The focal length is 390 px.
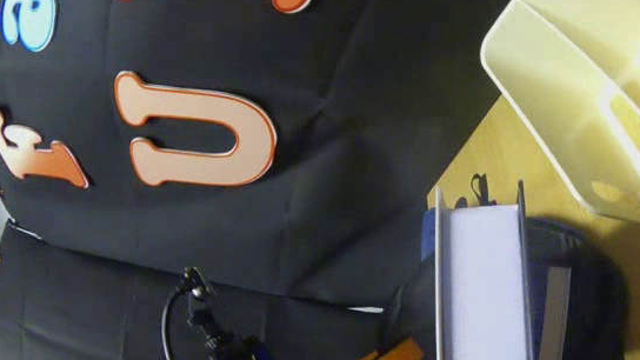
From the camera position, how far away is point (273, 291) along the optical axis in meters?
0.982

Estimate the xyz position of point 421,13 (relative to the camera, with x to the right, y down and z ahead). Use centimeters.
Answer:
(11.7, -26.0, 45.8)

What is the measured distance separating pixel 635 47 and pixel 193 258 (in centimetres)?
97.7

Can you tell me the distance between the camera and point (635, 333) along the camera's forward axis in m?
0.232

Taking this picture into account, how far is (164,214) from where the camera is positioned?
80.1 centimetres

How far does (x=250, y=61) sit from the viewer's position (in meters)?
0.516

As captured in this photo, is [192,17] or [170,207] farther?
[170,207]

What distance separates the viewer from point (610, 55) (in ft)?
1.002

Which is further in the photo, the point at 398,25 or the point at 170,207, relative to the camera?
the point at 170,207

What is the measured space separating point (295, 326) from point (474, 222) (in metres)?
0.848

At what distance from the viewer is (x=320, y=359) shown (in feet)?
2.744

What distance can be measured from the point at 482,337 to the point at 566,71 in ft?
1.206

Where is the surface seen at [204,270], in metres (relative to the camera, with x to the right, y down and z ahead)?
(-0.315, 0.243, 0.921)

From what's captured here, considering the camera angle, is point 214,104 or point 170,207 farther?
point 170,207

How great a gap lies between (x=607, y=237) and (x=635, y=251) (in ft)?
0.149

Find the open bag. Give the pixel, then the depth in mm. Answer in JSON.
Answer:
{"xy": [592, 307], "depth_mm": 280}

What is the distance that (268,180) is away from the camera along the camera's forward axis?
74.3 cm

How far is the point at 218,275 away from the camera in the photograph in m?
0.937
